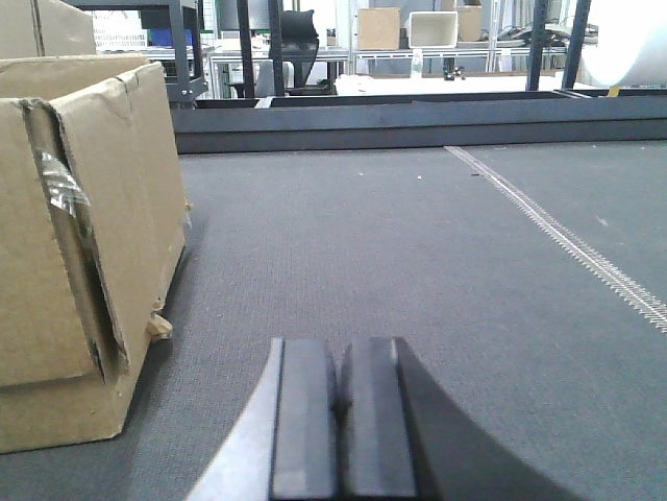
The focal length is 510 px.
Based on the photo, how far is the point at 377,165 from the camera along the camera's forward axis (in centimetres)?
87.4

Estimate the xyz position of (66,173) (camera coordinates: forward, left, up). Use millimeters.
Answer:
(250, 128, 29)

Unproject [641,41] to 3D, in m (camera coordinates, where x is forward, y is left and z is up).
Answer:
(1.447, -0.864, 0.537)

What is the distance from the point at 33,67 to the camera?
0.514 metres

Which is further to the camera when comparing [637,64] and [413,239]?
[637,64]

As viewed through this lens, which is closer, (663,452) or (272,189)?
(663,452)

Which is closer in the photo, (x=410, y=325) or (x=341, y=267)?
(x=410, y=325)

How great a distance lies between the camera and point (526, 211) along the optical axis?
665 millimetres

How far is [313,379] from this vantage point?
0.093 metres

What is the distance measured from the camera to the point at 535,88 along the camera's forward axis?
2061 mm

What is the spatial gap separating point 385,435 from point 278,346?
0.032 metres

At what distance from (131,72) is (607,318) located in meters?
0.435

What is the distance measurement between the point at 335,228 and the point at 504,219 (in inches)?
8.31

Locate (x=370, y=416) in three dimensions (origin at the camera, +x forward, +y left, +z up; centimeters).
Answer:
(8.3, -0.6, -2.9)

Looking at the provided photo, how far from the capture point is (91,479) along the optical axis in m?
0.293

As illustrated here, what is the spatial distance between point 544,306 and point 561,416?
139 mm

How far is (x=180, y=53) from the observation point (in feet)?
4.950

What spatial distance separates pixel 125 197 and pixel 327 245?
0.908 feet

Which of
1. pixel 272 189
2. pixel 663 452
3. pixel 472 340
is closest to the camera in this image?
pixel 663 452

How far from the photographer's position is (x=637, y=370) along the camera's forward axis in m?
0.371

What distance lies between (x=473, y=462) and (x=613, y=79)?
1.786 metres

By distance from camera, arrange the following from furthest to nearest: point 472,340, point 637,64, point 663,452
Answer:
point 637,64, point 472,340, point 663,452

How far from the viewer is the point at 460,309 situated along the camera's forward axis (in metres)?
0.449
